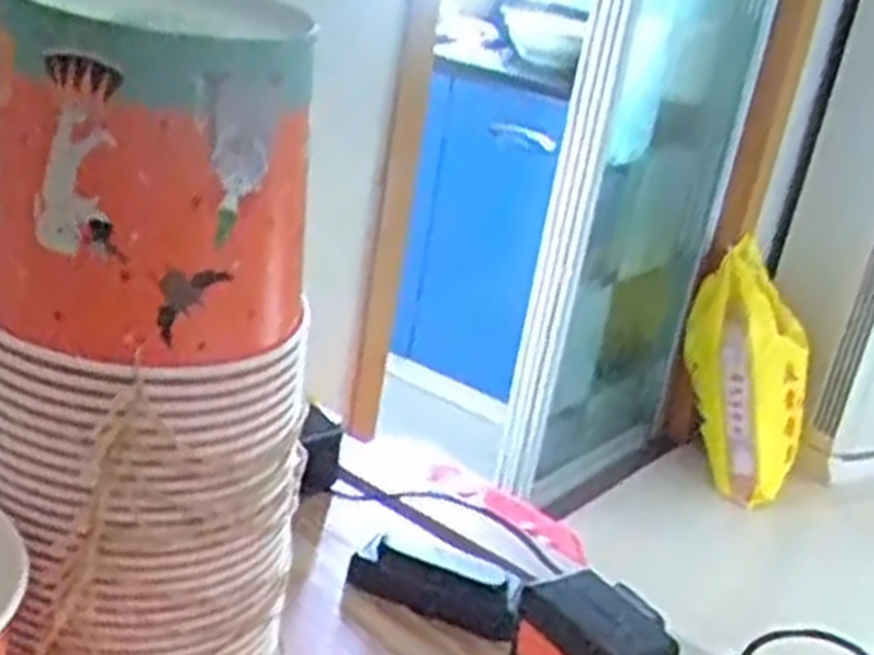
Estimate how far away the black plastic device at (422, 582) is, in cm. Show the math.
Endpoints: (351, 555), (515, 614)
Physical span ≈ 10.6 cm
Apparent span = √((515 - 351)² + (614 - 555)²) = 174 px
Focal length ≈ 1170 px
Distance = focal length × physical span / apparent span = 1170 × 10.6 / 174 = 71.3 cm
